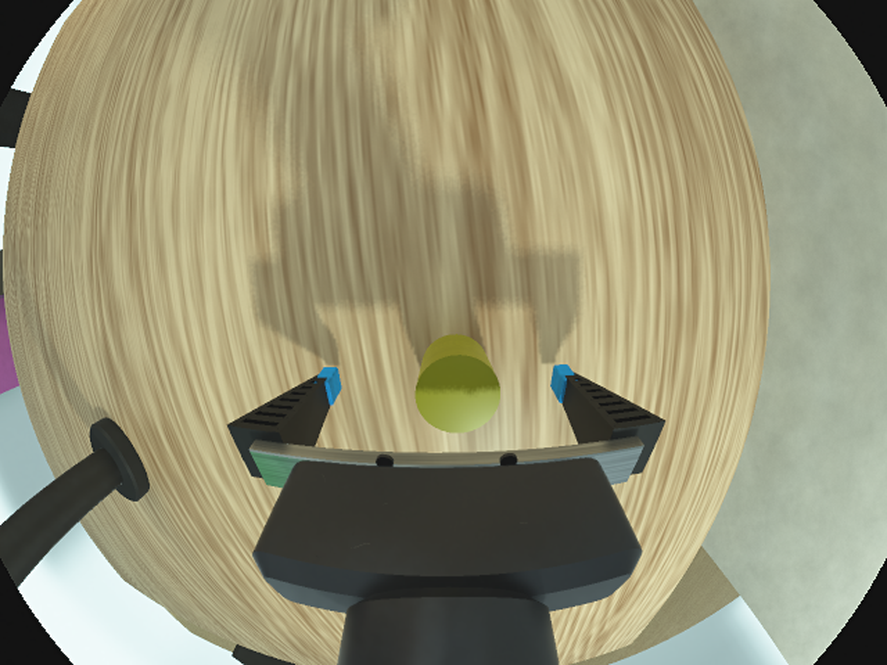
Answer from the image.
> Whether the spot at pixel (x=125, y=308) is to the gripper's right. Write 1 for yes and 0 for no.
0
> Whether the spot at pixel (x=295, y=211) is to the gripper's right. Write 1 for yes and 0 for no.
0
> Whether the spot at pixel (x=735, y=151) is to the gripper's right. Write 1 for yes and 0 for no.
1
